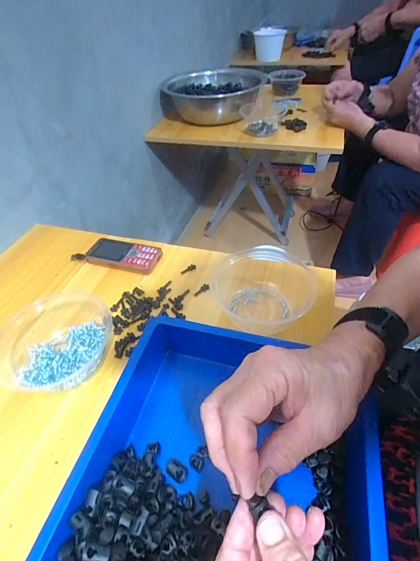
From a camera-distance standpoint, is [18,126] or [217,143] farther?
[217,143]

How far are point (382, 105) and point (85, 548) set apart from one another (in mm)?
1206

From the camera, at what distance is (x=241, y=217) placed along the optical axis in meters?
1.509

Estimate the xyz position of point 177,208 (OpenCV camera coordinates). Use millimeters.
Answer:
(-148, -329, 1398)

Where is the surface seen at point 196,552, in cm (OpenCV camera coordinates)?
(-1.1, 21.3, 23.7)

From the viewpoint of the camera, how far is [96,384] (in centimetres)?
37.7

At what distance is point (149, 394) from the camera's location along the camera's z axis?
354 mm

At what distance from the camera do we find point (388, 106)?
97.3cm

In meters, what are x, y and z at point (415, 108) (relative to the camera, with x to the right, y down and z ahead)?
(0.577, -0.481, 0.851)

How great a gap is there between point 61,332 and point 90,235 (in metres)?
0.243

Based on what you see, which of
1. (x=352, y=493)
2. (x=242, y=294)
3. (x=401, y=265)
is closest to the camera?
(x=352, y=493)

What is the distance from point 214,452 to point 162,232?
1.119 metres

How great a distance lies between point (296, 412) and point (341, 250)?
902 mm

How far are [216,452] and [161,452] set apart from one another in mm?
142

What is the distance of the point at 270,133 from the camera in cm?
91.5

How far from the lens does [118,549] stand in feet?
0.764

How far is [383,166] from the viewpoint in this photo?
0.838 m

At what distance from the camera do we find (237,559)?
0.185m

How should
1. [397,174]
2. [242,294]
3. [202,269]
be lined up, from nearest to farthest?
[242,294]
[202,269]
[397,174]

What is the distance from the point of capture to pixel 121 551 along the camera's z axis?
0.232 m

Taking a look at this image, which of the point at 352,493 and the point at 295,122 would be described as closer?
the point at 352,493

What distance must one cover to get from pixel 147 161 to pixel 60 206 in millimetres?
413

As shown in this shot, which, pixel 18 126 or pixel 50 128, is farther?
pixel 50 128
